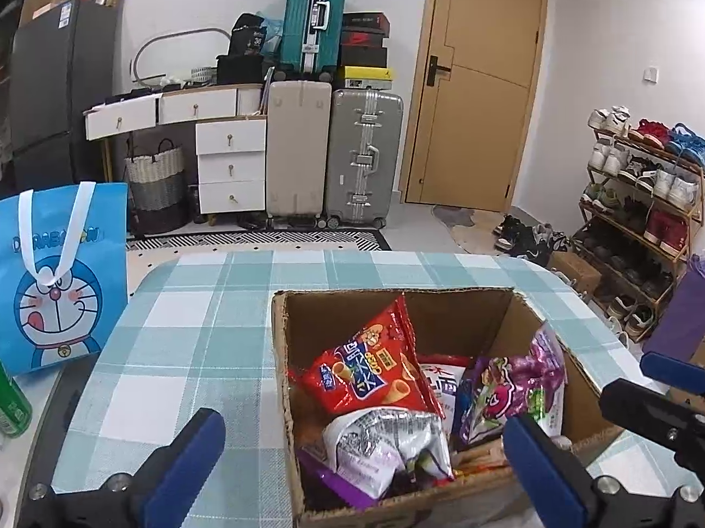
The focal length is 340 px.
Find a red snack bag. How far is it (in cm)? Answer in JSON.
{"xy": [367, 371], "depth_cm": 23.5}
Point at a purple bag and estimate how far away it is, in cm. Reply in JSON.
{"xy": [510, 392], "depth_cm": 26.0}
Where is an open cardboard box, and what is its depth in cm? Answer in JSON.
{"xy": [411, 523], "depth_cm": 16.8}
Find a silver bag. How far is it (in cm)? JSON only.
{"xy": [384, 448], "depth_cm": 17.5}
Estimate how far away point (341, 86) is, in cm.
167.0
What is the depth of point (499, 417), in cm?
25.7
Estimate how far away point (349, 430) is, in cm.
18.8
